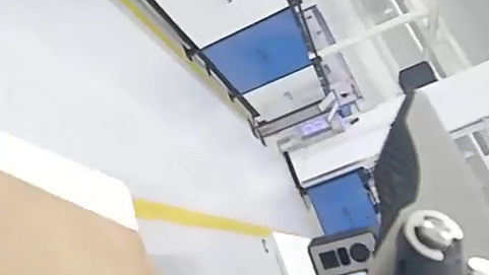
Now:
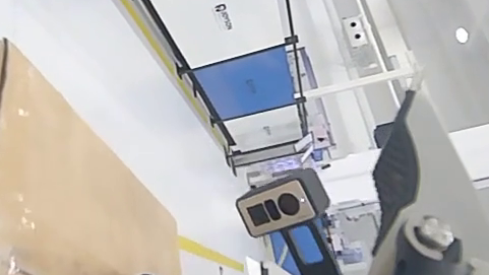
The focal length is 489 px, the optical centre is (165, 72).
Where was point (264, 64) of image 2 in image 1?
[273, 30]
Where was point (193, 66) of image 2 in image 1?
[202, 46]
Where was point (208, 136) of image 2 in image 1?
[230, 112]
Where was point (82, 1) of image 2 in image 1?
[73, 2]
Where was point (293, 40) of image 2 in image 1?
[297, 1]
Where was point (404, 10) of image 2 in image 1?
out of view
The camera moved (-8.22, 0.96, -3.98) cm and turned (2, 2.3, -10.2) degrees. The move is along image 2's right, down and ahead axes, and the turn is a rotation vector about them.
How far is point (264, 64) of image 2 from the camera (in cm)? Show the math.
Match in image 1: (273, 30)
Lens distortion: small
Without the rotation = (273, 30) rotated by (-2, -2.3, 10.2) degrees = (257, 65)
Parallax in x = 257 - 264 = -7 px, too small to triangulate
Depth by eye ≈ 459.8 cm
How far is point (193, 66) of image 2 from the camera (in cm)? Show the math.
Match in image 1: (202, 46)
Lens distortion: small
Without the rotation = (202, 46) rotated by (-2, -2.3, 10.2) degrees = (185, 68)
Parallax in x = 185 - 193 = -8 px, too small to triangulate
Depth by eye ≈ 451.2 cm
